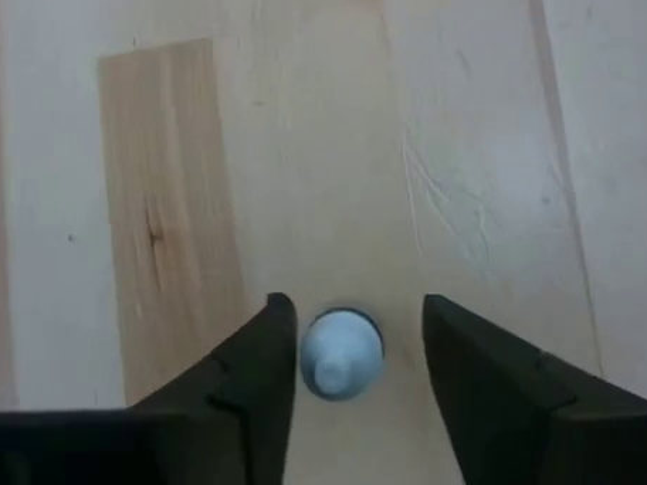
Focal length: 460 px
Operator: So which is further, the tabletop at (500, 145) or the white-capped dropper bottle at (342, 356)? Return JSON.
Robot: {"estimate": "tabletop"}
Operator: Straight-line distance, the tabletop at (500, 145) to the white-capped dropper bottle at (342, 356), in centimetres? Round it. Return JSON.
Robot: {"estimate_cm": 8}
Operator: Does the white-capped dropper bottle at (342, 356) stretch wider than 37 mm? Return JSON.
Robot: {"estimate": false}
